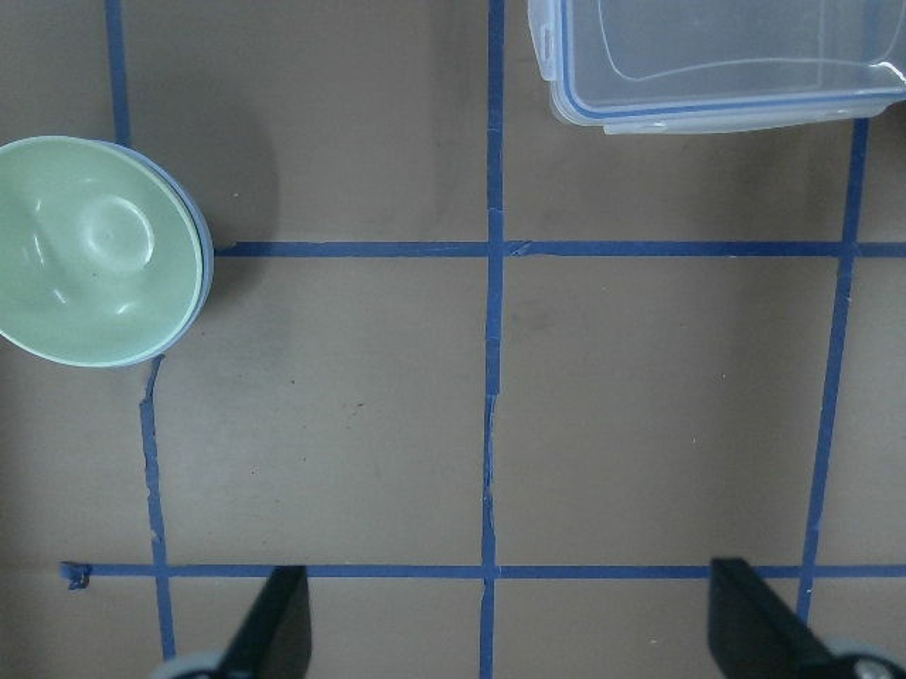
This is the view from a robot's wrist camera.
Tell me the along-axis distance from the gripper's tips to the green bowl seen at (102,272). 290 millimetres
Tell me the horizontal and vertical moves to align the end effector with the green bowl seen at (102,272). left 250 millimetres / up 71 millimetres
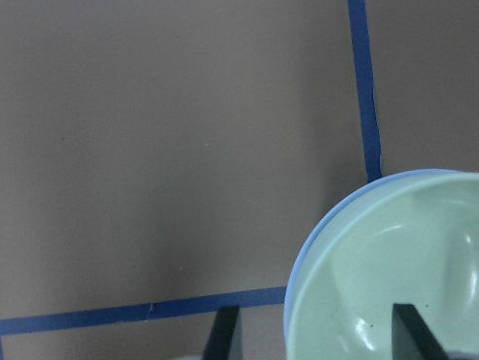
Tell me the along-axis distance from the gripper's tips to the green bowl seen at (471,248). 72 millimetres
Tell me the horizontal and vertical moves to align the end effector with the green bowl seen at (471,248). right 85 millimetres / up 8 millimetres
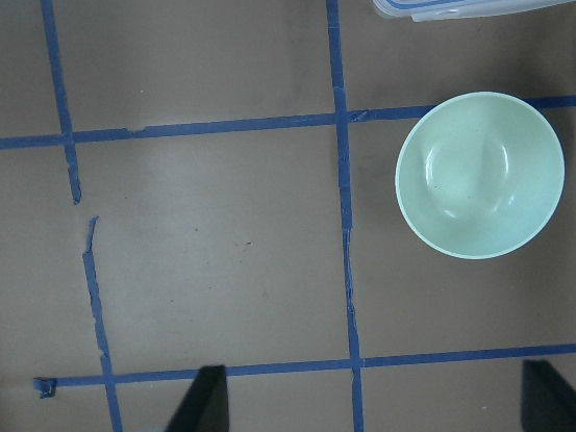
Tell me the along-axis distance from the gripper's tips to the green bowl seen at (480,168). 290 millimetres
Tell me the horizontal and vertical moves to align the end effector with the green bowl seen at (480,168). right 119 millimetres / up 54 millimetres
